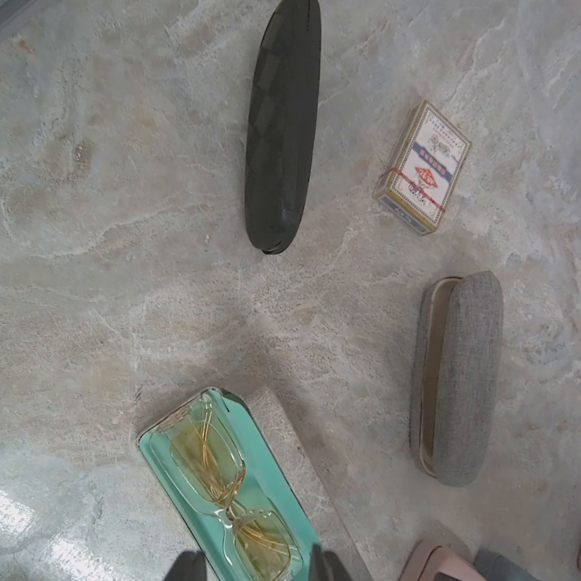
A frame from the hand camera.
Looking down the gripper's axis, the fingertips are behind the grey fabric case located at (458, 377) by 0.201m.
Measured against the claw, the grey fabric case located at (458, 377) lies right.
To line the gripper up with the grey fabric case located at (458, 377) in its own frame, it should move 0.154m to the right and 0.078m down.
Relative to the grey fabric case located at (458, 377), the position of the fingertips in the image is lower.
